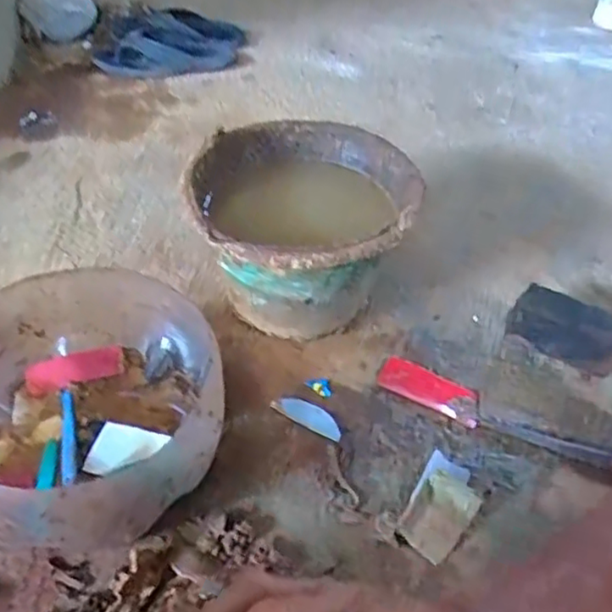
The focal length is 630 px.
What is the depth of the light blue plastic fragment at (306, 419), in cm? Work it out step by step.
Opposite edges: (272, 401), (341, 436)
True span ≈ 7.9 cm
Span in pixels = √((341 − 272)² + (436 − 401)²) = 77 px
Depth = focal length × true span / span in pixels = 630 × 7.9 / 77 = 64.6 cm
